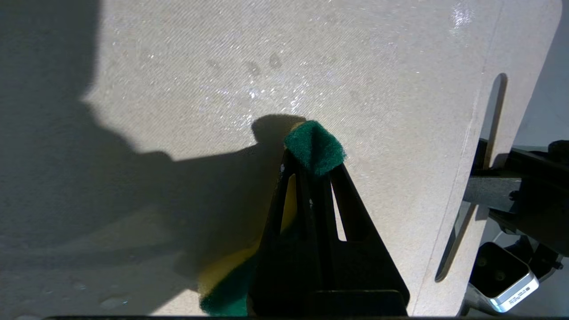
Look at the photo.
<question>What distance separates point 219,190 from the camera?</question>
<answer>Roughly 13.4 centimetres.</answer>
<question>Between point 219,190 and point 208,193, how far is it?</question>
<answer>Roughly 0.5 centimetres.</answer>
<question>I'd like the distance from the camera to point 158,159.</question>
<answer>Roughly 11.6 centimetres.</answer>
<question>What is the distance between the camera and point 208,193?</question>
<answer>Roughly 13.1 centimetres.</answer>
